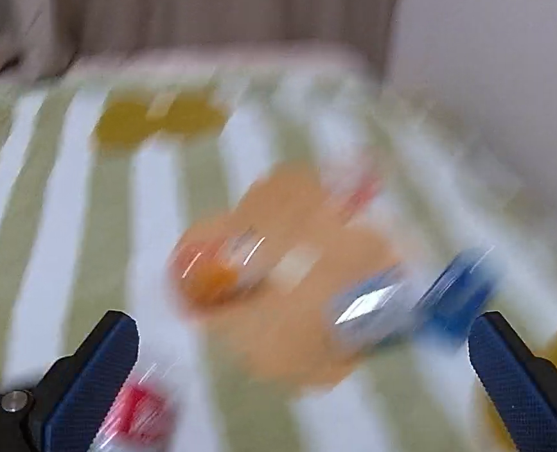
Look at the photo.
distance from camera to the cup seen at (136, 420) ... 261 millimeters
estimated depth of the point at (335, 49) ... 1083 millimeters
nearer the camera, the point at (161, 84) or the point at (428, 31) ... the point at (161, 84)
